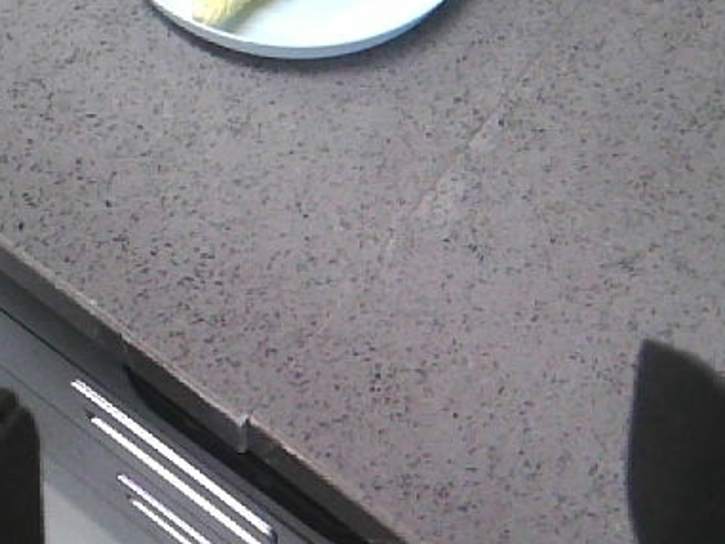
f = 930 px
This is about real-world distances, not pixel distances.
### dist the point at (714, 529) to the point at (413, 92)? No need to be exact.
Approximately 13 inches

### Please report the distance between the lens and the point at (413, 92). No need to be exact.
Approximately 16 inches

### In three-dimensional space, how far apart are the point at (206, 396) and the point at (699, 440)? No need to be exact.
Approximately 10 inches

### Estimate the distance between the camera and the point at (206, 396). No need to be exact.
Approximately 14 inches

